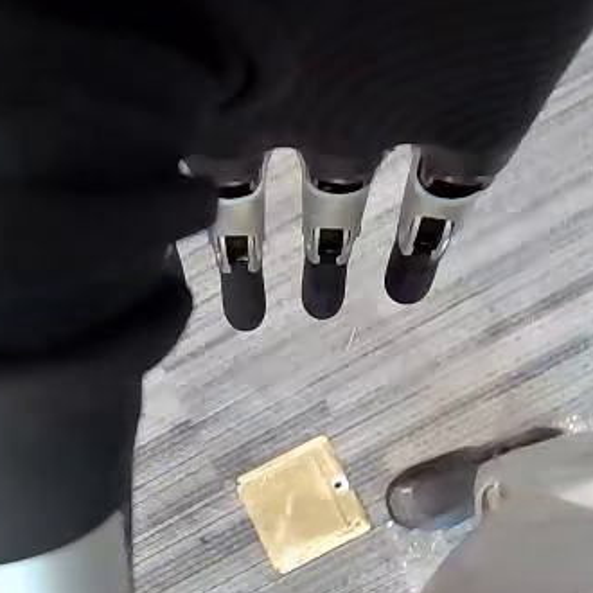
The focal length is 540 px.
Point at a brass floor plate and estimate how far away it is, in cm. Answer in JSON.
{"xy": [302, 504], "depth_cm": 59.2}
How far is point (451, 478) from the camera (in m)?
0.55
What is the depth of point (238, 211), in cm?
15.0
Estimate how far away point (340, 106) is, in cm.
7.9
